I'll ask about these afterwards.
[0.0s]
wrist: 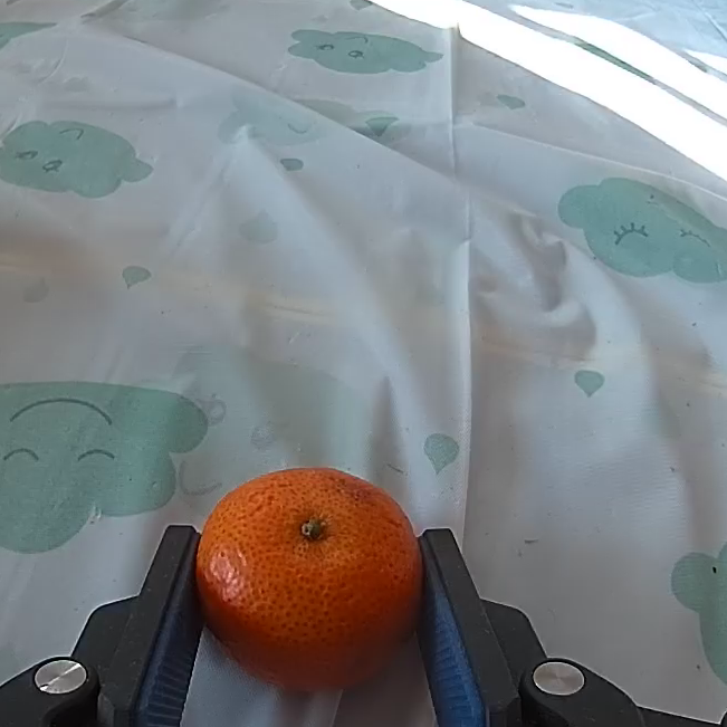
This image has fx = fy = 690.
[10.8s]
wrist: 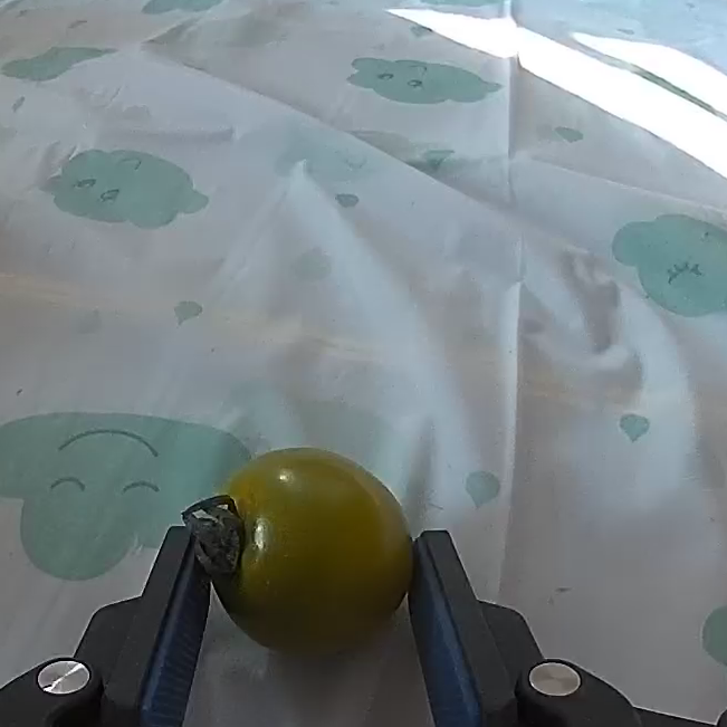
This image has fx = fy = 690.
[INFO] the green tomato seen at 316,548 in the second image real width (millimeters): 34
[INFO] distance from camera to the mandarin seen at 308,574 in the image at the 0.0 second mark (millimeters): 98
